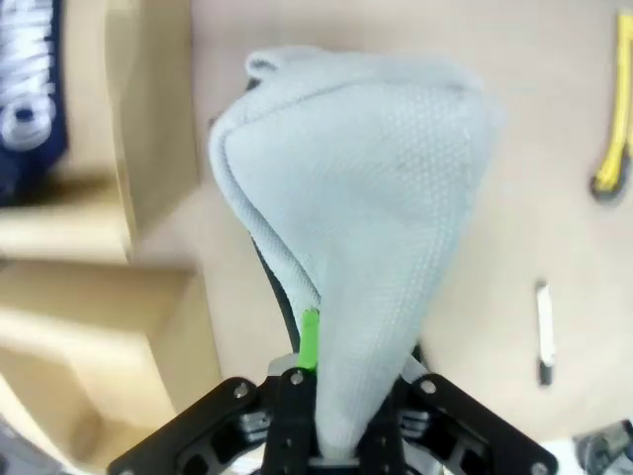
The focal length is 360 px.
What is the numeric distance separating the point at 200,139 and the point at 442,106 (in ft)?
0.533

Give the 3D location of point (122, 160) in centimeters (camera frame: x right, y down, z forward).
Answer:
(-7.7, -3.3, 12.5)

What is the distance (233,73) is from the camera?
18.0cm

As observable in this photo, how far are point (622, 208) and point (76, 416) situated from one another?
555 millimetres

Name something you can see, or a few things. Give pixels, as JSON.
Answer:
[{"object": "pouch", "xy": [366, 219]}]

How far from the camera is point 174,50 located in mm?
150

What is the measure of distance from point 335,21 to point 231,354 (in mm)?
251

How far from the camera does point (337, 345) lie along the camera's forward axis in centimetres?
9.3

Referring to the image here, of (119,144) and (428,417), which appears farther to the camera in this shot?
(119,144)

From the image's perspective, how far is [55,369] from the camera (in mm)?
277

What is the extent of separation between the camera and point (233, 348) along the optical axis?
0.900 feet

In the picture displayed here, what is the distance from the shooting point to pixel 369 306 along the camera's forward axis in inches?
3.40

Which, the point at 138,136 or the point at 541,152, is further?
the point at 541,152

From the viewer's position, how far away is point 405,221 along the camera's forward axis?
0.082 meters

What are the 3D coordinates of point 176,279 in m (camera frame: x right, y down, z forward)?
(-0.094, 0.024, 0.226)

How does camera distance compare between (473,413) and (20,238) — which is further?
(20,238)

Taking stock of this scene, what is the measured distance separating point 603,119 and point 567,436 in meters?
0.414

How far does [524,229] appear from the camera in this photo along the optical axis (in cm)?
21.6
